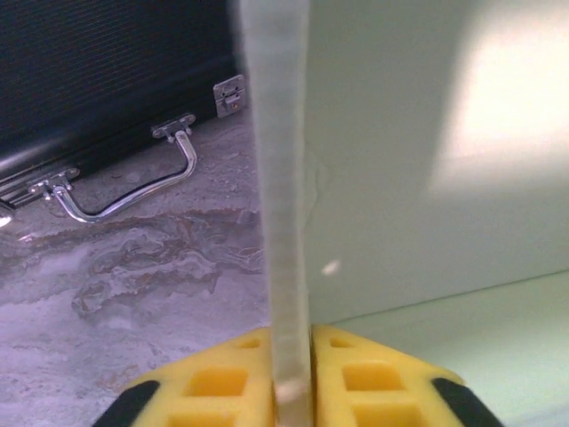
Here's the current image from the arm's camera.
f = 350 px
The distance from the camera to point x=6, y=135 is 0.222 meters.
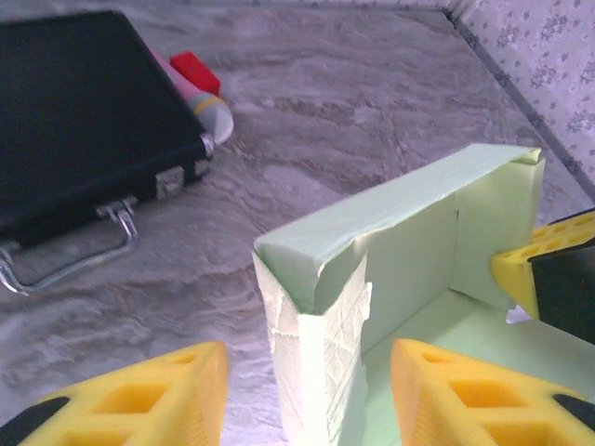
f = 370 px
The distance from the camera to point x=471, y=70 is 0.699 meters.
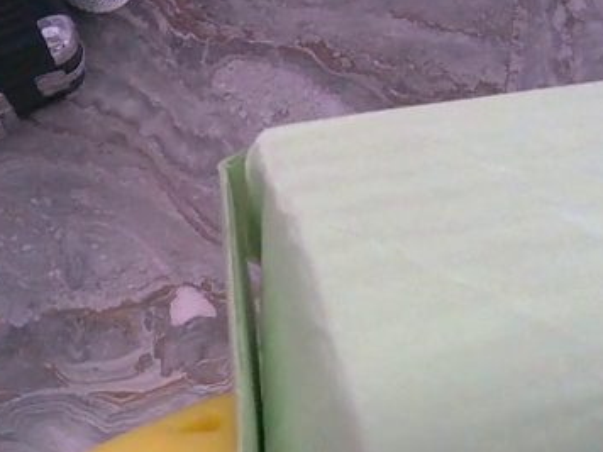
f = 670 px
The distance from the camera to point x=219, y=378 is 0.319 meters.
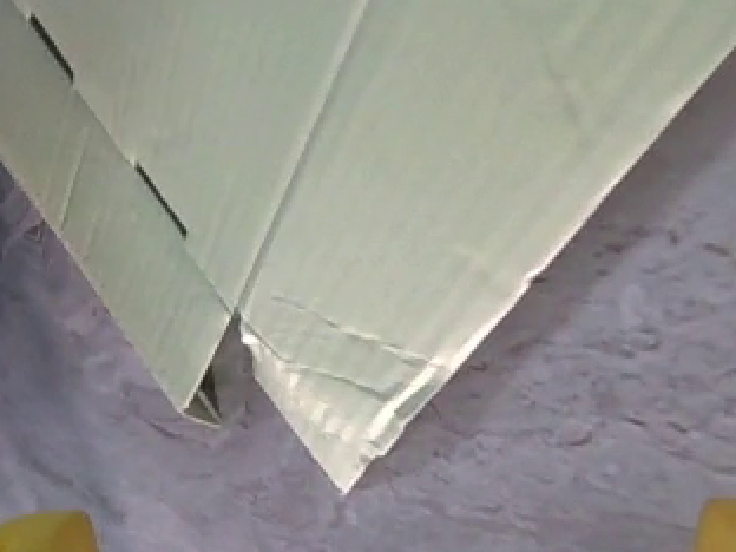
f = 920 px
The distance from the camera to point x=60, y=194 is 0.214 meters.
